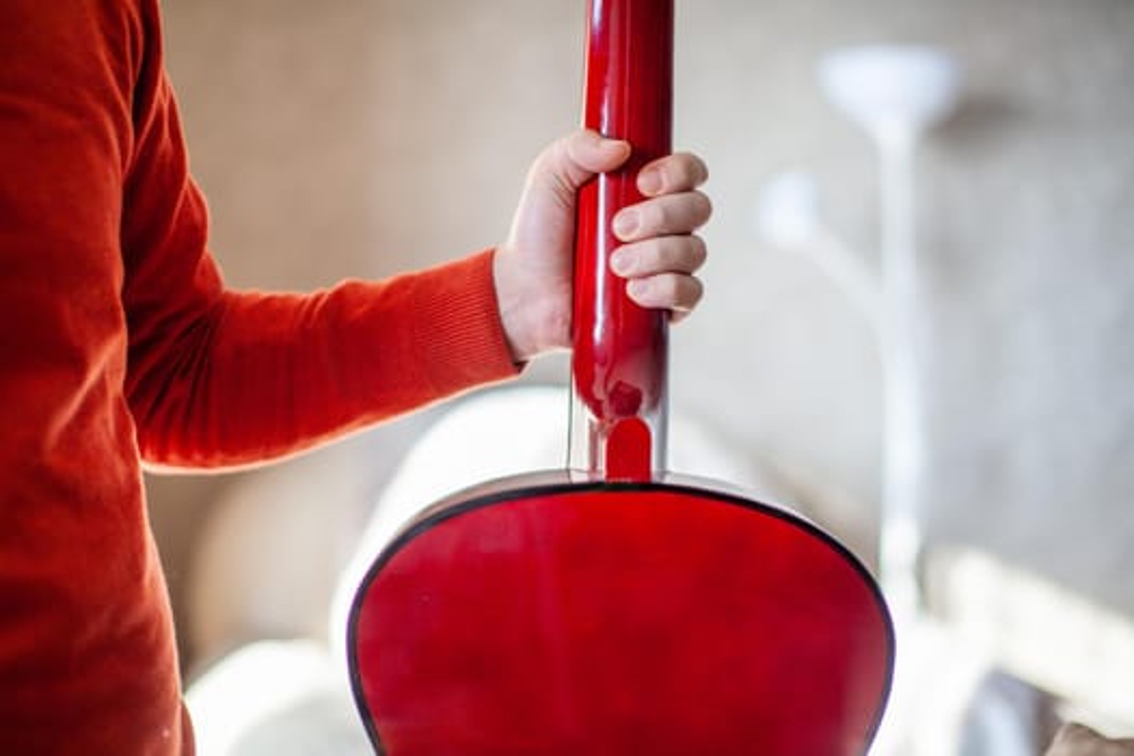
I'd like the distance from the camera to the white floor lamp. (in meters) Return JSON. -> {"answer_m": 3.12}
